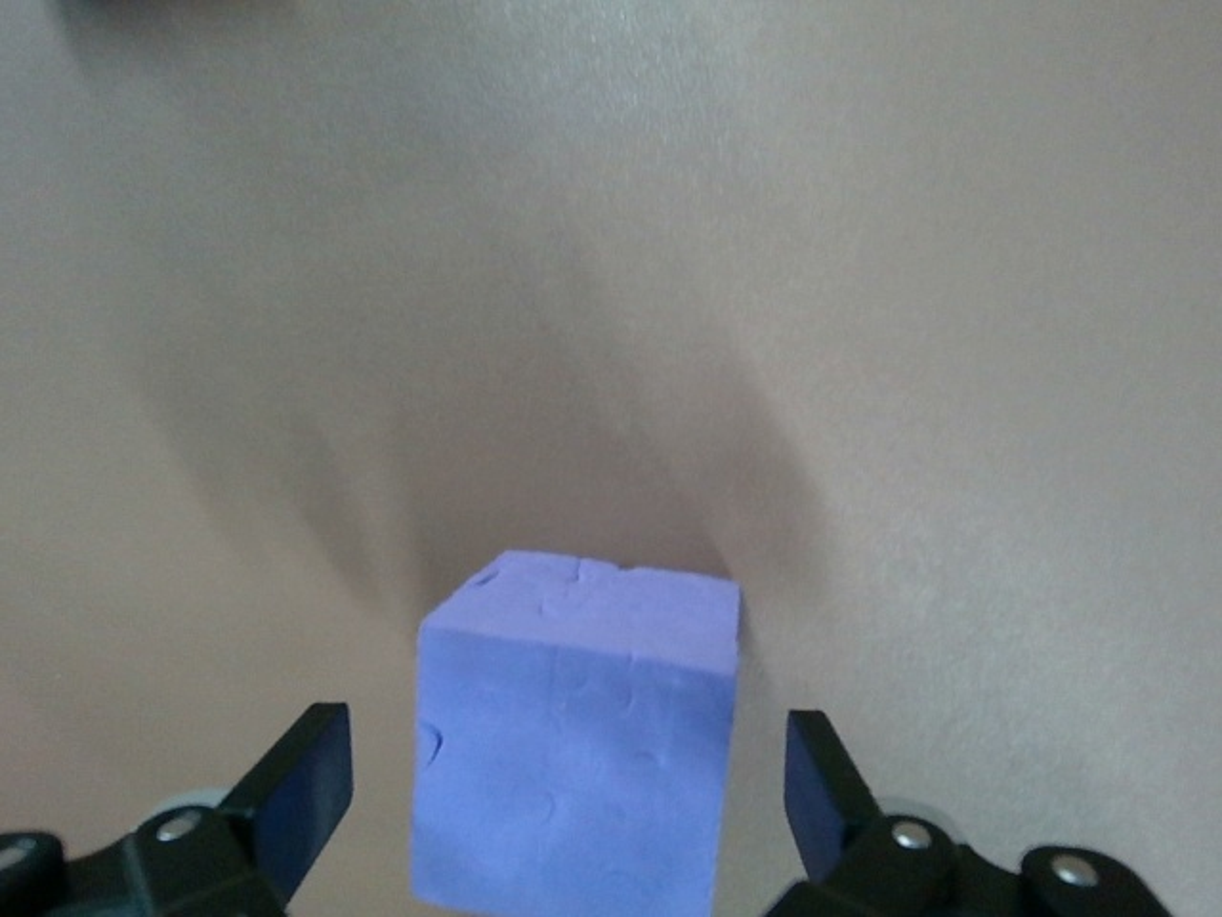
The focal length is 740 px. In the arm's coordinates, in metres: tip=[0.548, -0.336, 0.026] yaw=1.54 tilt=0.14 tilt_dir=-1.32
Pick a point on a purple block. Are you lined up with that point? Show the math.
Purple block: pixel (577, 734)
Going straight down, the gripper lands at: (570, 746)
Error right in the image ≈ 0.007 m
Error up in the image ≈ 0.017 m
Image right, in the arm's axes = (cos(yaw), sin(yaw)) = (cos(1.54), sin(1.54)) = (0.031, 1.000)
Image up, in the arm's axes = (-sin(yaw), cos(yaw)) = (-1.000, 0.031)
Move = error right × image right + error up × image up = 0.007 × (0.031, 1.000) + 0.017 × (-1.000, 0.031) = (-0.017, 0.008) m
Target = tip + move = (0.548, -0.336) + (-0.017, 0.008) = (0.531, -0.328) m
Length of the move = √((-0.017)² + 0.008²) = 0.019 m
Lined up (within 0.02 m)? 0.019 < 0.02, so yes
